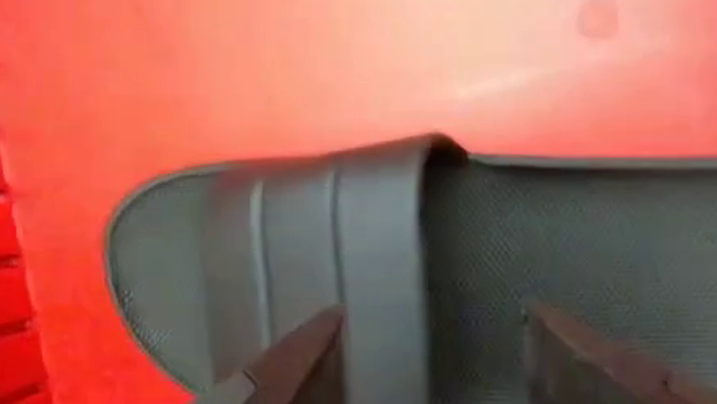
more distant of the spot at pixel <396, 205> / the spot at pixel <20, 361>: The spot at pixel <20, 361>.
estimated depth of the spot at pixel <352, 185>: 15.4cm.
the spot at pixel <571, 211> distance to camera: 17.3cm.
shallower of the spot at pixel <487, 335> and the spot at pixel <356, 385>: The spot at pixel <356, 385>.
distance camera to the spot at pixel <458, 198>: 18.0cm.
